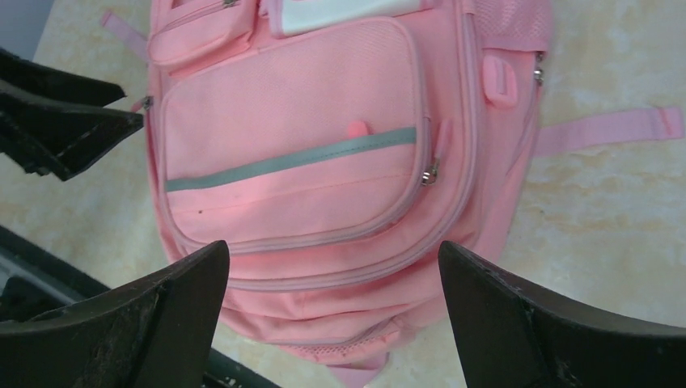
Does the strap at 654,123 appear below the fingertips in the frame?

No.

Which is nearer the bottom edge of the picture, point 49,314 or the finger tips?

Point 49,314.

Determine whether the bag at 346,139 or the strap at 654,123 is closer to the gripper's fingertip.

The bag.

